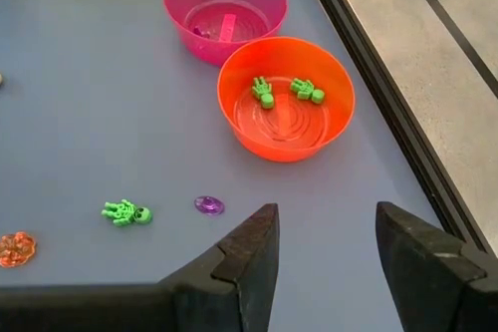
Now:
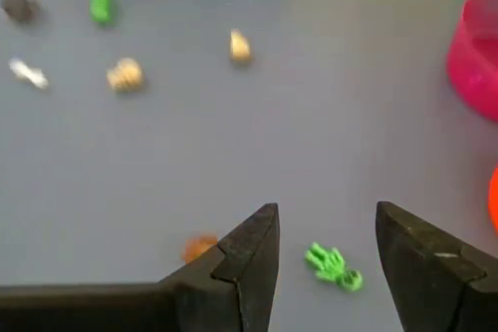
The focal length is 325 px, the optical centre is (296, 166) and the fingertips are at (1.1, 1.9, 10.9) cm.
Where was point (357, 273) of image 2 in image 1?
[143, 208]
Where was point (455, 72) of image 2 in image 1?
[187, 44]
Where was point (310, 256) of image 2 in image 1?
[105, 212]
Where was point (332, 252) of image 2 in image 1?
[121, 203]
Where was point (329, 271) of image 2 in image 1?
[122, 216]
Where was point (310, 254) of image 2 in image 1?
[105, 211]
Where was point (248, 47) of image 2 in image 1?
out of view
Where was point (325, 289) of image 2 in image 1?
[125, 229]
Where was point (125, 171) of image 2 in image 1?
out of view
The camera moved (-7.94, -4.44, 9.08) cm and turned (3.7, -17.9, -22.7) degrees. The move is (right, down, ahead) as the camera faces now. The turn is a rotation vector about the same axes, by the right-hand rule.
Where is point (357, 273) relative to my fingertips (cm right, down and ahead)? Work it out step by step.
Match in image 1: (143, 208)
Lens distortion: small
Without the rotation = (143, 208) rotated by (-3.7, 17.9, 22.7) degrees = (244, 186)
Shift in x = 244 - 357 = -113 px
Pixels from centre = 244 - 296 = -52 px
Depth = (focal length * move right - pixels from centre * move ahead) / shift = (325 * (-7.94) - (-52) * 9.08) / (-113) = (-2580.5 - (-472.16)) / (-113) = -2108.34 / (-113) = 18.7 cm
Right of the camera = (x - centre x) * depth / focal length = (357 - 296) * 18.7 / 325 = 3.5 cm
Down from the camera = (y - centre y) * depth / focal length = (273 - 166) * 18.7 / 325 = 6.2 cm
Offset = (right, down, depth) - fingertips = (3.5, 6.2, 18.7) - (1.1, 1.9, 10.9) = (2.4, 4.3, 7.8) cm
Between the fingers? no
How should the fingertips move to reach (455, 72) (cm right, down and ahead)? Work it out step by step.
Match in image 1: (187, 44)
Lens distortion: small
Without the rotation = (187, 44) rotated by (-3.7, 17.9, 22.7) degrees = (339, 59)
Shift in x = 339 - 455 = -116 px
Pixels from centre = 339 - 296 = 43 px
Depth = (focal length * move right - pixels from centre * move ahead) / shift = (325 * (-7.94) - 43 * 9.08) / (-116) = (-2580.5 - 390.44) / (-116) = -2970.94 / (-116) = 25.6 cm
Right of the camera ≈ 12.7 cm
Down from the camera ≈ -7.5 cm
Offset = (right, down, depth) - fingertips = (12.7, -7.5, 25.6) - (1.1, 1.9, 10.9) = (11.6, -9.4, 14.7) cm
Between the fingers? no
